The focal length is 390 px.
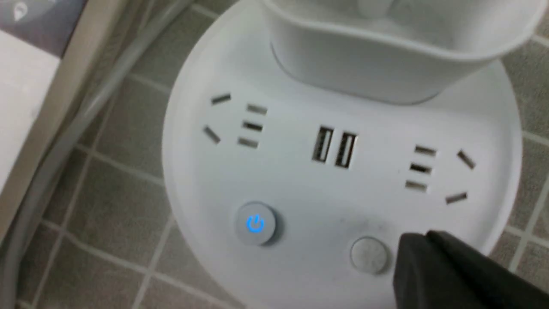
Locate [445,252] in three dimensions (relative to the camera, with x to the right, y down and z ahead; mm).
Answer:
(39, 22, 94)

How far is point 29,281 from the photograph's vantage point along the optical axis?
18.2 centimetres

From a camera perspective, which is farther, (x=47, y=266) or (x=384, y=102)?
(x=47, y=266)

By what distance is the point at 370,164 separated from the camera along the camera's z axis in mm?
142

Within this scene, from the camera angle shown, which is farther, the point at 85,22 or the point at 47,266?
the point at 47,266

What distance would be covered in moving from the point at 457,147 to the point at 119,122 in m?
0.14

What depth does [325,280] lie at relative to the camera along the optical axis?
0.468 feet

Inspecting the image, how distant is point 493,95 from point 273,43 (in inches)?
3.16

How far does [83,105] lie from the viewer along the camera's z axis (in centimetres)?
16.3

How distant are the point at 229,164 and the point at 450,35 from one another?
93 mm

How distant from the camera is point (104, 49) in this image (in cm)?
16.4

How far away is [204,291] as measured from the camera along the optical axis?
0.18 meters

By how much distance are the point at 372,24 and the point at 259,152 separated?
63 millimetres

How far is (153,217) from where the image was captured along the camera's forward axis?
0.583ft

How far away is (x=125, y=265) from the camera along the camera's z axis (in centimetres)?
17.8

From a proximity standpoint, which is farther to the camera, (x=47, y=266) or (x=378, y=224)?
(x=47, y=266)

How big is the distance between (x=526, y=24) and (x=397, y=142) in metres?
0.06

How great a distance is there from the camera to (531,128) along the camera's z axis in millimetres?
167

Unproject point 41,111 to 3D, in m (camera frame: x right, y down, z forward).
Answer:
(-0.091, -0.019, 0.148)

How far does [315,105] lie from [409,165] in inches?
1.60

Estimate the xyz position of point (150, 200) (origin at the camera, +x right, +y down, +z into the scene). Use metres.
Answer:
(-0.060, 0.018, 0.178)
